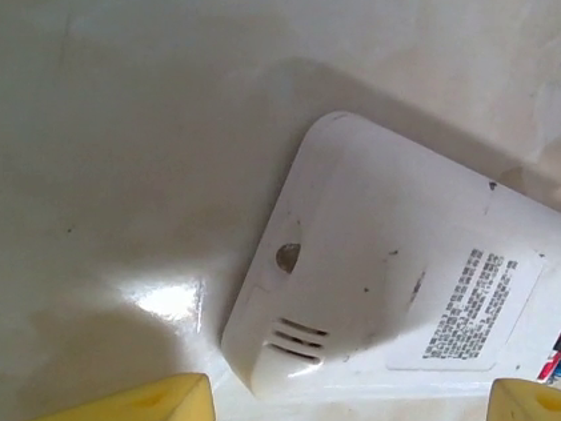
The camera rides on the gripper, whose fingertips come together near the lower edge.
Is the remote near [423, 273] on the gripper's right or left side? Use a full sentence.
To center on the remote near [423, 273], the arm must translate right.
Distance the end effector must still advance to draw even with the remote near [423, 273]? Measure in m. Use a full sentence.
Measured along the approach axis, the fingertips are short of the remote near [423, 273] by 0.016m.
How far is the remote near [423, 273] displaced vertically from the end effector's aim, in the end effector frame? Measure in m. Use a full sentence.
The gripper's vertical error to the remote near [423, 273], expressed in its own frame, is 0.017m up.
